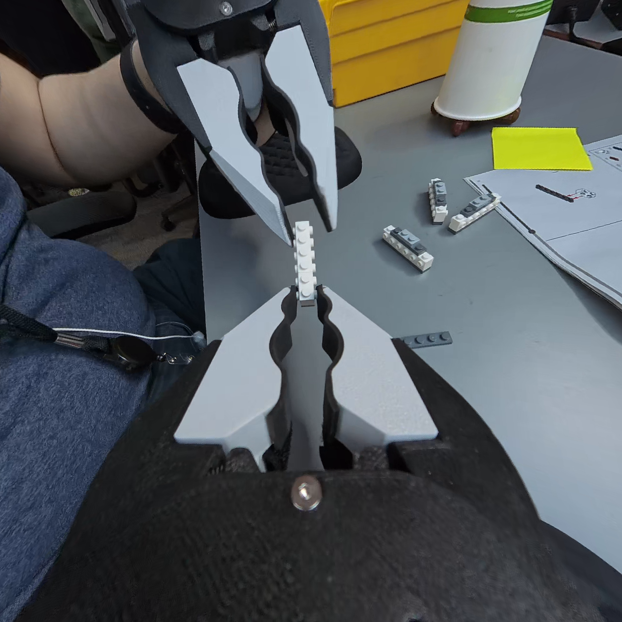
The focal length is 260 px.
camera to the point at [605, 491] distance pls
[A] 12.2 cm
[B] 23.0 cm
A
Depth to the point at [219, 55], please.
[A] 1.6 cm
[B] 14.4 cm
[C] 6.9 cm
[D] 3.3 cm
B
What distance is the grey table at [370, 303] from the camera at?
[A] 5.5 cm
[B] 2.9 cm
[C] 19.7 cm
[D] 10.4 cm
C
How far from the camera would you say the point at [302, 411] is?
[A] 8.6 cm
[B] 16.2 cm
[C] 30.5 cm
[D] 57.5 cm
B
